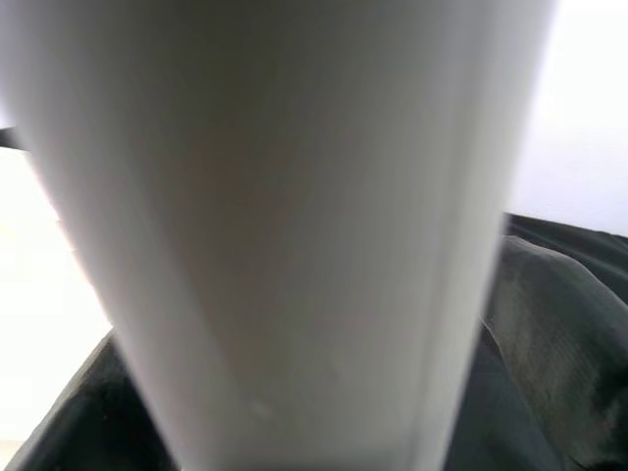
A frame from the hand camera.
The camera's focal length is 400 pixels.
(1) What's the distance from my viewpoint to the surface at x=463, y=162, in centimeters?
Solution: 4.8
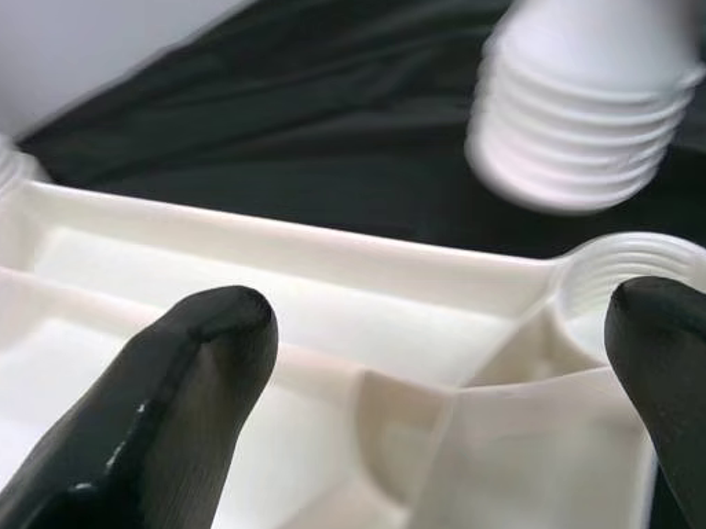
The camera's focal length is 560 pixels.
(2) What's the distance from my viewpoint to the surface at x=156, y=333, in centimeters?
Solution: 7.7
